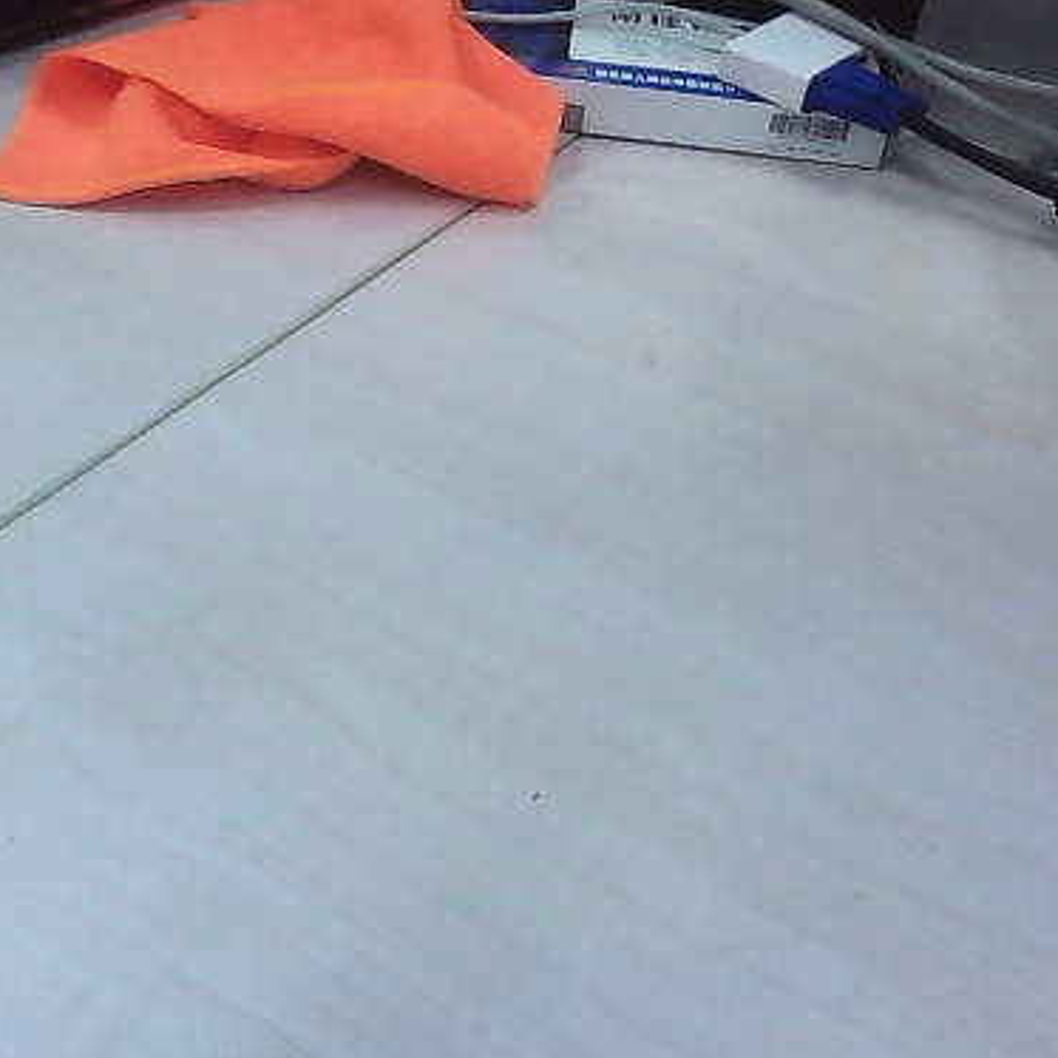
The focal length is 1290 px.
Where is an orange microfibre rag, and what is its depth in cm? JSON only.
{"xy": [344, 63], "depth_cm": 50.1}
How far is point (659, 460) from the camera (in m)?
0.39
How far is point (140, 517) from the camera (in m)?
0.35
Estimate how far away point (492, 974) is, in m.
0.26
